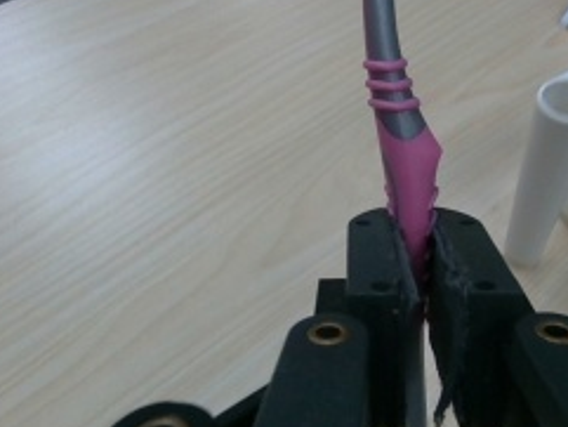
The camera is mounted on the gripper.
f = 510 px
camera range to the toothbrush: 3 inches
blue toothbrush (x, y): not in this picture
